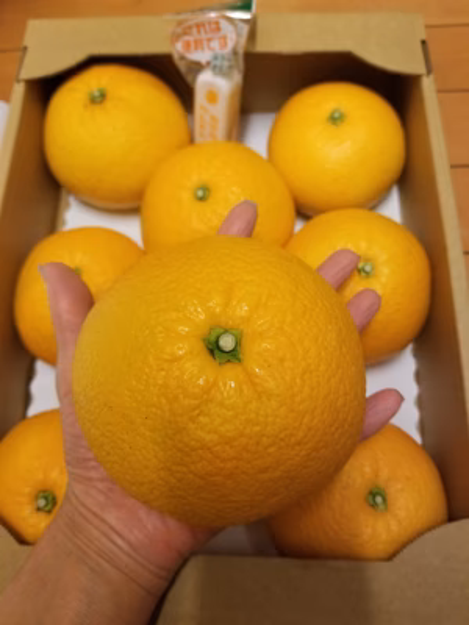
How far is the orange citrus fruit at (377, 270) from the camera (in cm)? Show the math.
Endpoints: (316, 215), (406, 346)
Actual span ~ 10.5 cm
Apparent span = sqrt((406 - 316)**2 + (346 - 215)**2) = 159 px
Focal length ~ 470 px
Distance from the camera = focal length * actual span / apparent span = 470 * 10.5 / 159 = 31.0 cm
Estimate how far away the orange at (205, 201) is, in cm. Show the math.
Endpoints: (141, 204), (294, 204)
Actual span ~ 10.7 cm
Apparent span = 294 - 141 = 153 px
Distance from the camera = focal length * actual span / apparent span = 470 * 10.7 / 153 = 32.9 cm
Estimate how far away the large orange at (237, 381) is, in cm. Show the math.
Endpoints: (73, 381), (365, 381)
Actual span ~ 10.7 cm
Apparent span = 365 - 73 = 292 px
Distance from the camera = focal length * actual span / apparent span = 470 * 10.7 / 292 = 17.2 cm
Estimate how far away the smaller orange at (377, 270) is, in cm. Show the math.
Endpoints: (316, 215), (406, 346)
Actual span ~ 10.5 cm
Apparent span = sqrt((406 - 316)**2 + (346 - 215)**2) = 159 px
Distance from the camera = focal length * actual span / apparent span = 470 * 10.5 / 159 = 31.0 cm
